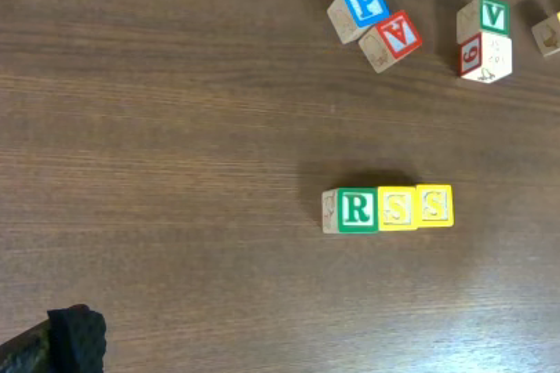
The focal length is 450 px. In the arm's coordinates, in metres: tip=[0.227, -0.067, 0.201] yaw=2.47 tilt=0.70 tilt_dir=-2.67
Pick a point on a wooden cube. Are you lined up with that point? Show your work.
Wooden cube: at (392, 39)
Where the gripper would land if lowered vertically: (213, 273)
Offset right in the image ≈ 0.119 m
Offset up in the image ≈ 0.172 m
Image right, in the arm's axes = (cos(yaw), sin(yaw)) = (cos(2.47), sin(2.47)) = (-0.783, 0.622)
Image up, in the arm's axes = (-sin(yaw), cos(yaw)) = (-0.622, -0.783)
Move = offset right × image right + offset up × image up = 0.119 × (-0.783, 0.622) + 0.172 × (-0.622, -0.783) = (-0.200, -0.061) m
Target = tip + move = (0.227, -0.067) + (-0.200, -0.061) = (0.027, -0.128) m
Distance to move = √((-0.200)² + (-0.061)²) = 0.209 m
Lined up (within 0.02 m)? 0.209 ≥ 0.02, so no
